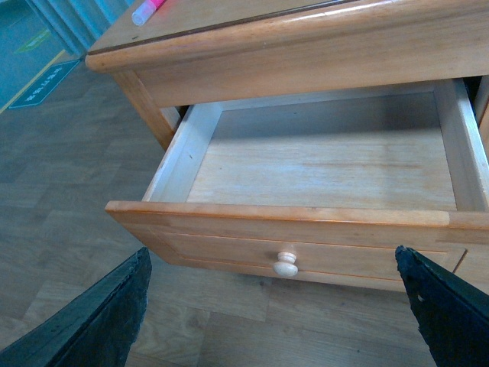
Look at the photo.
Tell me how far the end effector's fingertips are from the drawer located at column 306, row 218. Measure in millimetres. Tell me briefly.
Approximately 148 mm.
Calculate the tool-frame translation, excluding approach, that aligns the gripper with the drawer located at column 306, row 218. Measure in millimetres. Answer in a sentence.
It's 40 mm right and 73 mm down in the gripper's frame.
